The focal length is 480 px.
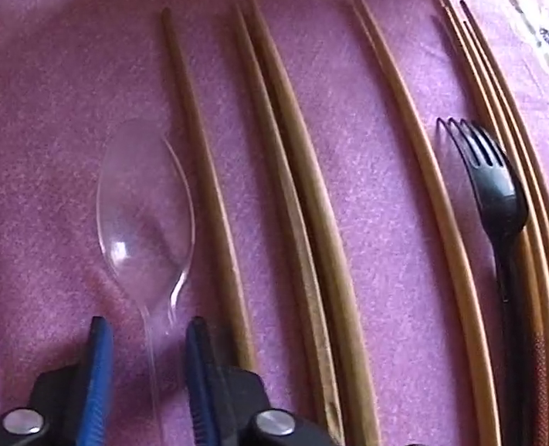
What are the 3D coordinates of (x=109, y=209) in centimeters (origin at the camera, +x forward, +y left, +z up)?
(13.4, 4.8, 0.4)

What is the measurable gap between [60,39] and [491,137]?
0.170 metres

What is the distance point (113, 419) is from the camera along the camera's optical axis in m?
0.116

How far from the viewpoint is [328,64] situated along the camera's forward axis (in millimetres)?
173

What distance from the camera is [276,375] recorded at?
0.132 metres

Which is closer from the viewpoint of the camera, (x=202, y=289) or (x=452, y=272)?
(x=202, y=289)

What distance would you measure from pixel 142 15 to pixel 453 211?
5.31 inches

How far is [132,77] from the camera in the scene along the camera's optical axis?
151 millimetres

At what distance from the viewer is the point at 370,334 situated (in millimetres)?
143

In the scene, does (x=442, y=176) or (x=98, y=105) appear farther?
(x=442, y=176)

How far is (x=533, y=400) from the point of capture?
149 mm

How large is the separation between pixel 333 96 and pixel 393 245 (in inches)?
2.23

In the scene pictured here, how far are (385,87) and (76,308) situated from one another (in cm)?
13.6

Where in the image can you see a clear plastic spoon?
[143, 219]

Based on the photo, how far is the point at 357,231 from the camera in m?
0.153

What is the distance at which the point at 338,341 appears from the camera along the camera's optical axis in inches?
5.46

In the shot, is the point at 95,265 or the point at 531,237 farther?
the point at 531,237

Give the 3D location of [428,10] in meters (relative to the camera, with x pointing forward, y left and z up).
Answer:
(0.202, -0.079, 0.097)
